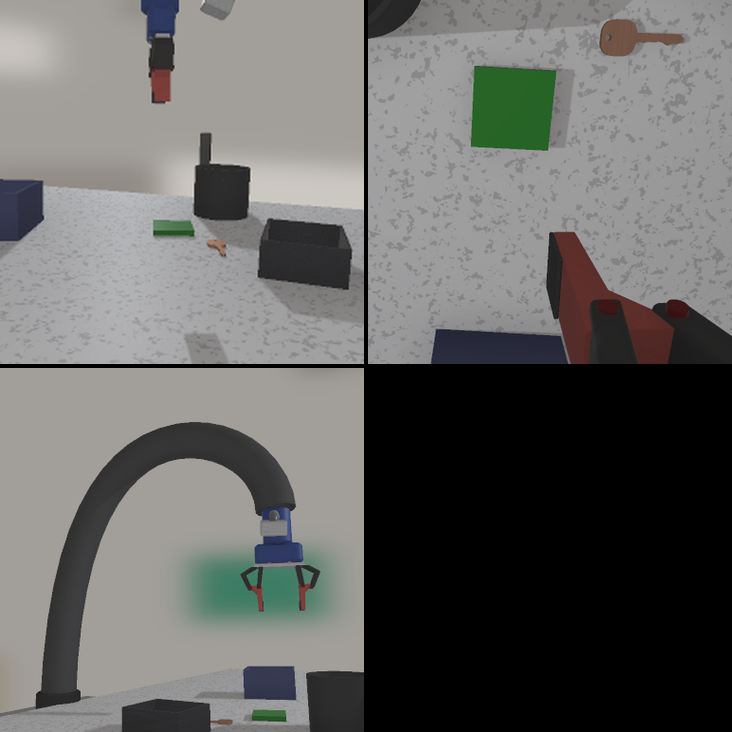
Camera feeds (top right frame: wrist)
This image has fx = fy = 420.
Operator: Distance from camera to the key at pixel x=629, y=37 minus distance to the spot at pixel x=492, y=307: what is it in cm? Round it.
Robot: -6 cm.
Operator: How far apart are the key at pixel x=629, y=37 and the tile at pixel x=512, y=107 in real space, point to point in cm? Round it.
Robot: 9 cm.
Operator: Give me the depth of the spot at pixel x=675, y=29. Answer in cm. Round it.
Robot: 29 cm.
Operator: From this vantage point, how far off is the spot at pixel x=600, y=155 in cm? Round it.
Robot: 31 cm.
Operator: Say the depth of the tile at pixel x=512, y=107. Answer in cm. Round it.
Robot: 28 cm.
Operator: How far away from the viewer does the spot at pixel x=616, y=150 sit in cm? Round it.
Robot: 31 cm.
